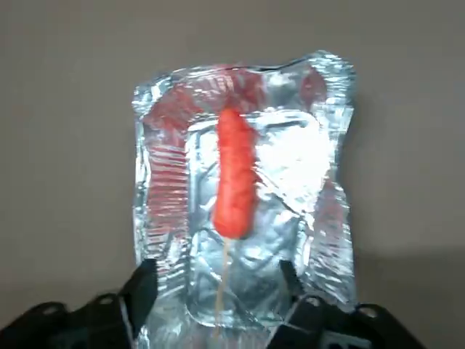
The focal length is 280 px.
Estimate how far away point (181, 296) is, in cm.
22.1
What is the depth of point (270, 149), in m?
0.22
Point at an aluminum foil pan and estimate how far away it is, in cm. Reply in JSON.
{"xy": [168, 197], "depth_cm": 22.1}
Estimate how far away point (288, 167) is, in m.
0.21
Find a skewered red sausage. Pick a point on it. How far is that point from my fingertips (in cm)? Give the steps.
Where the fingertips would meet: at (218, 270), depth ≈ 15.6 cm
Skewered red sausage: at (236, 175), depth ≈ 21.7 cm
Forward = object depth - fingertip depth = 21.7 - 15.6 = 6.1 cm
Right of the fingertips ≈ 1.0 cm
Down from the fingertips ≈ -5.3 cm
Straight-line distance = sqrt(forward^2 + right^2 + down^2) = sqrt(6.1^2 + 1.0^2 + (-5.3)^2) = 8.1 cm
